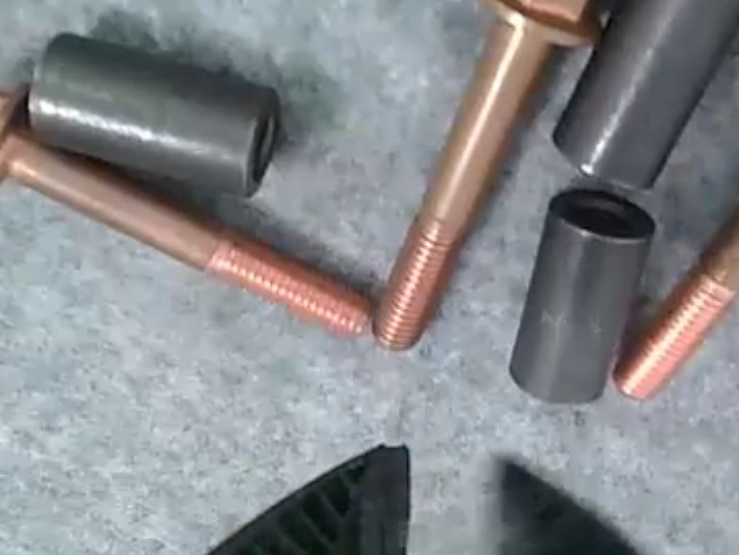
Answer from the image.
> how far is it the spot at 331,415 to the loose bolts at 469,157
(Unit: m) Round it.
Approx. 0.07 meters
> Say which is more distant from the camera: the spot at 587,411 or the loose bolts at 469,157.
The spot at 587,411
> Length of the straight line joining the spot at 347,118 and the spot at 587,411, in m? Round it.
Approx. 0.07 meters
